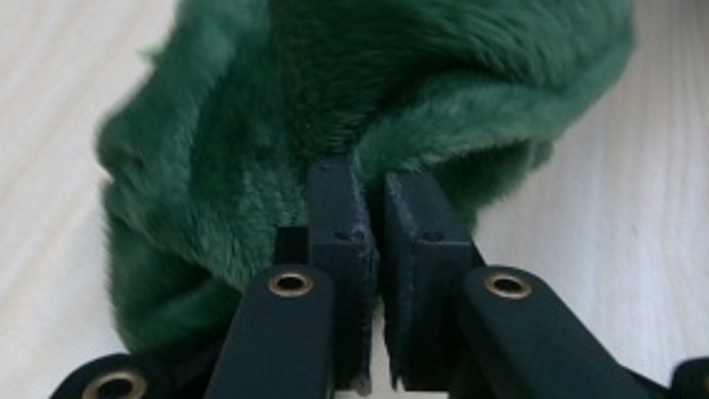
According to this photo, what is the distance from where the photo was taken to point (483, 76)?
0.097 m

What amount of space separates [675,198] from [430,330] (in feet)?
0.515

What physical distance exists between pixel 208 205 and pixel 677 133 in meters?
0.182

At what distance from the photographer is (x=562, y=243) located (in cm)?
18.9

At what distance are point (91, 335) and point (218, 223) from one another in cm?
8.4

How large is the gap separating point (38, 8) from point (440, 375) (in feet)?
0.860

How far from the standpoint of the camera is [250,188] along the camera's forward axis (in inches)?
4.70

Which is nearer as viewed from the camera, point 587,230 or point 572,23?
point 572,23

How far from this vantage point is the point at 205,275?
140 mm

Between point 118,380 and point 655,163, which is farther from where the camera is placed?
point 655,163

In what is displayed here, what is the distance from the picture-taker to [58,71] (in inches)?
8.91

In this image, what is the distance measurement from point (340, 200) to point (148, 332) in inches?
3.46

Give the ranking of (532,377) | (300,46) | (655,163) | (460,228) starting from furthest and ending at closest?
(655,163) → (300,46) → (460,228) → (532,377)

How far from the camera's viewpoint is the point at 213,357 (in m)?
0.069

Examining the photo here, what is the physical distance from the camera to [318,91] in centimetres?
10.7

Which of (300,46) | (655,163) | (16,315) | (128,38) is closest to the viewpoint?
(300,46)

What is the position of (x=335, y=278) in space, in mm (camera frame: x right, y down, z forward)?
(-3, 11, 78)

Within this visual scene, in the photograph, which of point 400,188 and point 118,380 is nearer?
point 118,380

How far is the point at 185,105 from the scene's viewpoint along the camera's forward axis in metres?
0.123

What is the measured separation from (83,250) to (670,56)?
24.4 centimetres

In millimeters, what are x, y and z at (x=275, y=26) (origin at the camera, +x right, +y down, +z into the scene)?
(-18, -39, 120)

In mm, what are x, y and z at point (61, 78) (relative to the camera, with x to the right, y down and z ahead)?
(-128, -53, 224)

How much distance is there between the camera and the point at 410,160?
3.85 inches
